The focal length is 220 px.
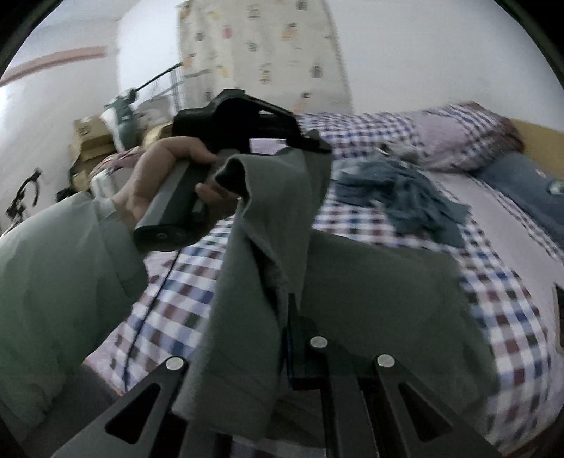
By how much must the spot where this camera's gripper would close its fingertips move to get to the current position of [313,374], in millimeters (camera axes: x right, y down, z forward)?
(11, 9, -64)

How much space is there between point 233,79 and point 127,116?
0.836 meters

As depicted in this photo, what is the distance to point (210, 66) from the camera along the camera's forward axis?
45.48 inches

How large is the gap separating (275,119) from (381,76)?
1291mm

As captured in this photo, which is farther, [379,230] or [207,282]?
[379,230]

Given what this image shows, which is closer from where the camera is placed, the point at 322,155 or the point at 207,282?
the point at 322,155

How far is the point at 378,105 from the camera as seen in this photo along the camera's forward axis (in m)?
1.011

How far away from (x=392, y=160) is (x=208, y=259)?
0.603 meters

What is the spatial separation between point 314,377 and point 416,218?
430 millimetres

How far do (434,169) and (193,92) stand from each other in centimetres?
169.6

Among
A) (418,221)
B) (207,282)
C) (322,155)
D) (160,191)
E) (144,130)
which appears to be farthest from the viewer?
(144,130)

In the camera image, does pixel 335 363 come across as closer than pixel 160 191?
Yes

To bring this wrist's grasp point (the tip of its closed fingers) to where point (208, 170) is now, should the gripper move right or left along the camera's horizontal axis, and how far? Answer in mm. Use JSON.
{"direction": "left", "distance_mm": 56}

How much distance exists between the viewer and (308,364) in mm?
71

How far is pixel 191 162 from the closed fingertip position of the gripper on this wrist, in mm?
126

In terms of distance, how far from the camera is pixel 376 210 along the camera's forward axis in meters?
0.487

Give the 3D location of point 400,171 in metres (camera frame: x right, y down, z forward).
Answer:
(0.311, -0.185, 0.468)

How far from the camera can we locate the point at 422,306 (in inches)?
8.24

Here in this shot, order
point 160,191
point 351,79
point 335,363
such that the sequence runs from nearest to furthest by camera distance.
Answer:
1. point 335,363
2. point 160,191
3. point 351,79

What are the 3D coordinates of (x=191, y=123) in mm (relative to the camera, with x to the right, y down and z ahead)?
(-77, -107, 160)

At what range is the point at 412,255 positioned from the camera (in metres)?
0.301

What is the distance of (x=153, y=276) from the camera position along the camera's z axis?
0.371 m

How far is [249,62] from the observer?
1.096 m

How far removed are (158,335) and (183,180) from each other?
239 mm

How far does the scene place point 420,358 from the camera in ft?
0.529

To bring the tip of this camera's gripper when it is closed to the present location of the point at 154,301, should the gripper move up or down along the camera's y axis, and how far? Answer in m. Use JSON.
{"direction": "down", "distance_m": 0.062}

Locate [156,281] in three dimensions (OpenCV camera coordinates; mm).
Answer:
(-230, 71, 357)
